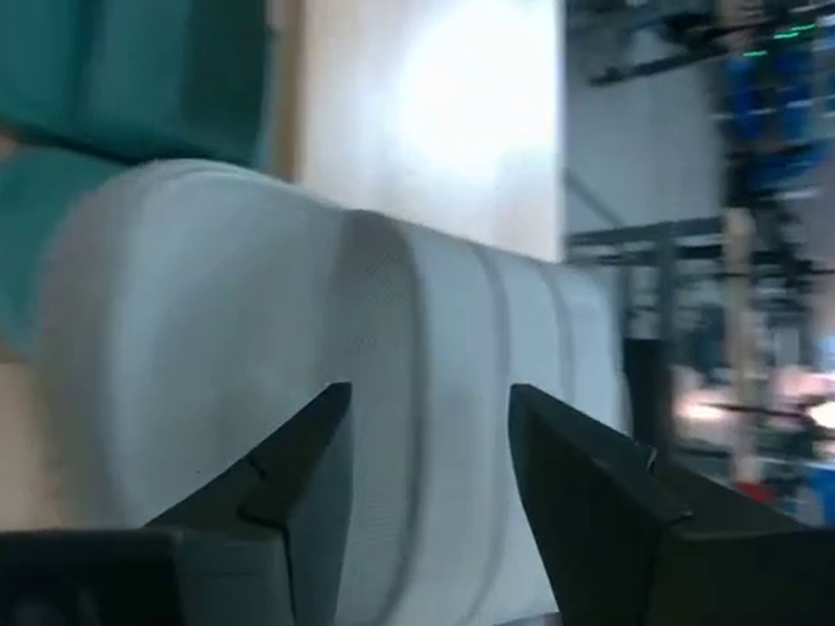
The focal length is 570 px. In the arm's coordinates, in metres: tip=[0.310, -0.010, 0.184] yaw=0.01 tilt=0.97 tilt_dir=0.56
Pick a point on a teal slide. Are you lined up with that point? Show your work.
Teal slide: pixel (126, 79)
Spot straight below the gripper: (282, 394)
Gap right in the picture ≈ 0.005 m, ignoring height (the point only appears left of the landing spot because of the viewpoint)
Gap up in the picture ≈ 0.116 m
Picture right, in the arm's axes = (cos(yaw), sin(yaw)) = (cos(0.01), sin(0.01)) = (1.000, 0.010)
Picture up, in the arm's axes = (-sin(yaw), cos(yaw)) = (-0.010, 1.000)
Move = gap right × picture right + gap up × picture up = 0.005 × (1.000, 0.010) + 0.116 × (-0.010, 1.000) = (0.004, 0.116) m
Target = tip + move = (0.310, -0.010) + (0.004, 0.116) = (0.314, 0.106) m
Length of the move = √(0.004² + 0.116²) = 0.116 m
Lined up (within 0.02 m)? 0.116 ≥ 0.02, so no
